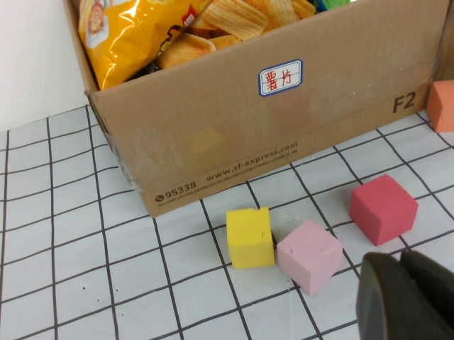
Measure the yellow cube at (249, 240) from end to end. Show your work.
Real size ≈ 5.0 cm
Opposite edges: (246, 209), (253, 267)
Size in the image = sqrt((253 - 246)^2 + (267 - 209)^2) = 58 px
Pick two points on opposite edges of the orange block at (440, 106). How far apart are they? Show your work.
Real size ≈ 5.0 cm
Opposite edges: (440, 81), (440, 132)
Size in the image = 132 - 81 = 51 px
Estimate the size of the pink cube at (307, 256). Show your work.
Real size ≈ 4.9 cm
Opposite edges: (289, 276), (330, 233)
Size in the image = sqrt((330 - 289)^2 + (276 - 233)^2) = 59 px
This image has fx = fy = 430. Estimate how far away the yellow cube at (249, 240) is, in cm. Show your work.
Distance = focal length * real size / size in the image = 430 * 5.0 / 58 = 37.1 cm
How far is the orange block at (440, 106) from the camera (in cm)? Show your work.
Distance = focal length * real size / size in the image = 430 * 5.0 / 51 = 42.2 cm
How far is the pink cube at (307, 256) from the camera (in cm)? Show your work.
Distance = focal length * real size / size in the image = 430 * 4.9 / 59 = 35.7 cm
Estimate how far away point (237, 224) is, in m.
0.353
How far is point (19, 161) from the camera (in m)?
0.505
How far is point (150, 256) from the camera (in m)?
0.388
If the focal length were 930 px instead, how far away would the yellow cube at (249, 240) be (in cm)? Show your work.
Distance = focal length * real size / size in the image = 930 * 5.0 / 58 = 80.2 cm
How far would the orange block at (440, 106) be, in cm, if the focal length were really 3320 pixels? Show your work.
Distance = focal length * real size / size in the image = 3320 * 5.0 / 51 = 325.5 cm
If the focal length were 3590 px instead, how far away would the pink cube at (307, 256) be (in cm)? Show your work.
Distance = focal length * real size / size in the image = 3590 * 4.9 / 59 = 298.2 cm
